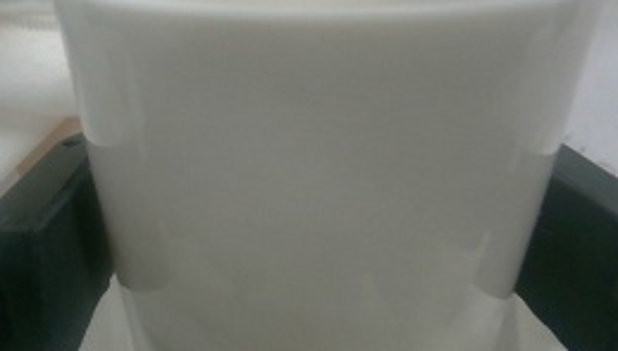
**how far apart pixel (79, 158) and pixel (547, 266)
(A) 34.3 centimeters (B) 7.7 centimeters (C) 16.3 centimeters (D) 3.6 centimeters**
(B) 7.7 centimeters

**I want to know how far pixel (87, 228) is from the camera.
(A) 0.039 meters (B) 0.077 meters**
(B) 0.077 meters

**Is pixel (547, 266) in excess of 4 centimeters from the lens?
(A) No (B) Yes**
(B) Yes

